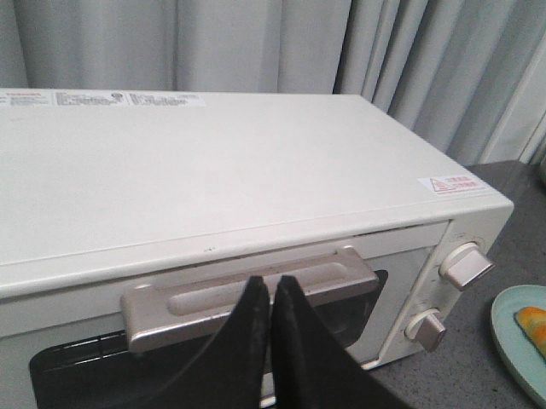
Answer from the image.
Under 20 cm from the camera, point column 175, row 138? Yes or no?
no
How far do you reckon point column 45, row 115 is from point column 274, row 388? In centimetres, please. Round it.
approx. 27 cm
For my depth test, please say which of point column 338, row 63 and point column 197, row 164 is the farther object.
point column 338, row 63
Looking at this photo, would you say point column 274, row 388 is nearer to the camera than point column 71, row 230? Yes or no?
yes
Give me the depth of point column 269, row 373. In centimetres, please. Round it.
approx. 10 cm
